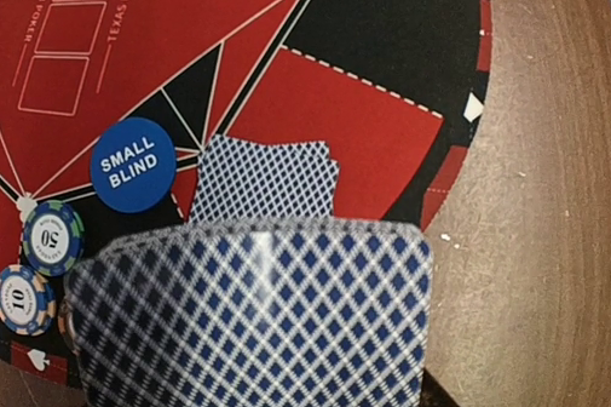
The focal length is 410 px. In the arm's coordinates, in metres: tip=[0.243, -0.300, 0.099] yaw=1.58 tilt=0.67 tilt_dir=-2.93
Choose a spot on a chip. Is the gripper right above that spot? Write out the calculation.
Chip: pixel (53, 231)
Going straight down, the gripper lands at: (271, 359)
Gap right in the picture ~ -0.128 m
Gap up in the picture ~ 0.030 m
Picture right, in the arm's axes = (cos(yaw), sin(yaw)) = (cos(1.58), sin(1.58)) = (-0.009, 1.000)
Picture up, in the arm's axes = (-sin(yaw), cos(yaw)) = (-1.000, -0.009)
Move = gap right * picture right + gap up * picture up = -0.128 * (-0.009, 1.000) + 0.030 * (-1.000, -0.009) = (-0.029, -0.128) m
Target = tip + move = (0.243, -0.300) + (-0.029, -0.128) = (0.214, -0.428) m
Length of the move = sqrt((-0.029)**2 + (-0.128)**2) = 0.131 m
Lined up (within 0.02 m)? 0.131 >= 0.02, so no
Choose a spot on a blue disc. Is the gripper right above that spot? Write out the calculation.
Blue disc: pixel (133, 156)
Going straight down, the gripper lands at: (271, 359)
Gap right in the picture ~ -0.082 m
Gap up in the picture ~ 0.071 m
Picture right, in the arm's axes = (cos(yaw), sin(yaw)) = (cos(1.58), sin(1.58)) = (-0.009, 1.000)
Picture up, in the arm's axes = (-sin(yaw), cos(yaw)) = (-1.000, -0.009)
Move = gap right * picture right + gap up * picture up = -0.082 * (-0.009, 1.000) + 0.071 * (-1.000, -0.009) = (-0.070, -0.083) m
Target = tip + move = (0.243, -0.300) + (-0.070, -0.083) = (0.173, -0.383) m
Length of the move = sqrt((-0.070)**2 + (-0.083)**2) = 0.109 m
Lined up (within 0.02 m)? 0.109 >= 0.02, so no
